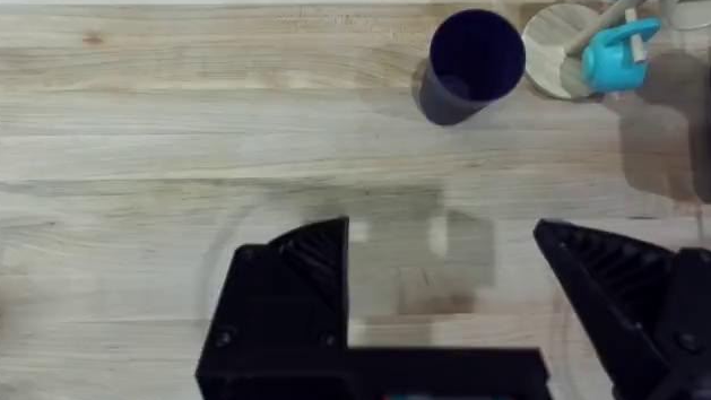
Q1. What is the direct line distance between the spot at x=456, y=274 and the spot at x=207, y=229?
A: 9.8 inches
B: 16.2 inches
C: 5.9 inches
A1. A

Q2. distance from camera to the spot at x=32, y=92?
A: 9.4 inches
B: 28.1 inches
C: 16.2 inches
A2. C

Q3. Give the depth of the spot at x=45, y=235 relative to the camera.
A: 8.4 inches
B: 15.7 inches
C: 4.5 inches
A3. B

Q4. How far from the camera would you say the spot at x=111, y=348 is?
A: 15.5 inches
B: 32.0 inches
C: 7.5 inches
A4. A

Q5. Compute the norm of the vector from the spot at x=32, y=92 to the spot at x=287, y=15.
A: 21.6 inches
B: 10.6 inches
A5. B

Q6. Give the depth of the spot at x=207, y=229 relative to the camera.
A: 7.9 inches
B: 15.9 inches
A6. B

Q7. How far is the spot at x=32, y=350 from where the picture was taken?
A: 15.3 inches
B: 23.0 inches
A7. A

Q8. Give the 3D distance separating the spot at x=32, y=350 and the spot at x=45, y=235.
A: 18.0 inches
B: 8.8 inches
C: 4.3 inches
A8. C

